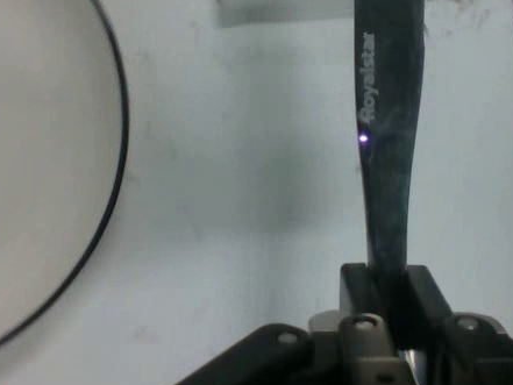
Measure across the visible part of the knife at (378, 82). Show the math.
Actual size ≈ 1.5 cm
Edges: (355, 82), (421, 82)
Apparent size = 421 - 355 = 66 px
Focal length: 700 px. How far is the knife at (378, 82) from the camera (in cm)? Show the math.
Depth = focal length · actual size / apparent size = 700 · 1.5 / 66 = 15.9 cm
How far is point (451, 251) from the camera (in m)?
0.27
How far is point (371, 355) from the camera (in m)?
0.12
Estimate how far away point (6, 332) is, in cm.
25.6
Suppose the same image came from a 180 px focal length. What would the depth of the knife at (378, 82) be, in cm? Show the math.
Depth = focal length · actual size / apparent size = 180 · 1.5 / 66 = 4.1 cm
